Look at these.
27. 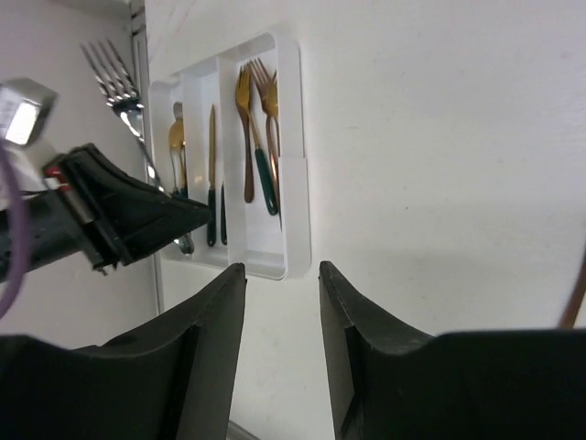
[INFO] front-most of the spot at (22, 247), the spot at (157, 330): The spot at (157, 330).
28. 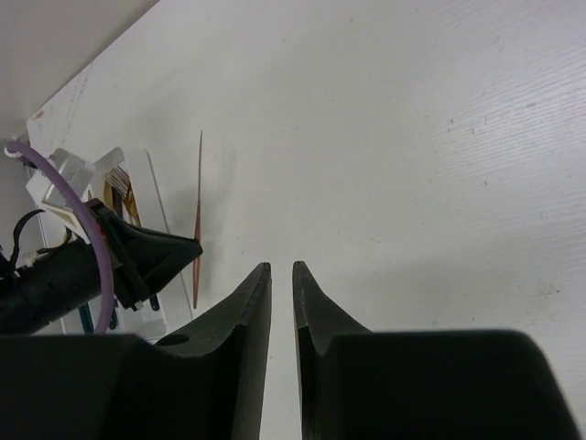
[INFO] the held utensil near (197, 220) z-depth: 470 mm.
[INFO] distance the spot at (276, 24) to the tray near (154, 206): 278 mm.
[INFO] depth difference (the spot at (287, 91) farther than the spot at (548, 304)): 106 mm.
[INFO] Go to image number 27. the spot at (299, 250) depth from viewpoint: 400 mm.
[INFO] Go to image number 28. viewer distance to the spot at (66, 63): 557 mm.
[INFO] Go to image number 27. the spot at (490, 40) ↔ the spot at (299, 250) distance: 256 mm.
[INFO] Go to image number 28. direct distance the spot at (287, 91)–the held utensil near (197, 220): 201 mm.
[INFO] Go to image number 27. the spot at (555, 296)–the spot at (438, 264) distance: 88 mm.
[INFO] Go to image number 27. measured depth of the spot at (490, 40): 274 mm.
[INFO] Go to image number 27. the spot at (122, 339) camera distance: 75 mm.
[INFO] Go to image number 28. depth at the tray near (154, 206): 492 mm.
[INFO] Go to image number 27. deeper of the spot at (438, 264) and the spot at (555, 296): The spot at (438, 264).
